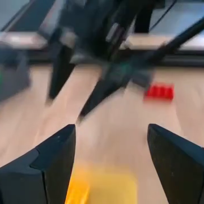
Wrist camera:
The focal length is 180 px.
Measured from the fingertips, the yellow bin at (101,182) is 17.0 cm away.
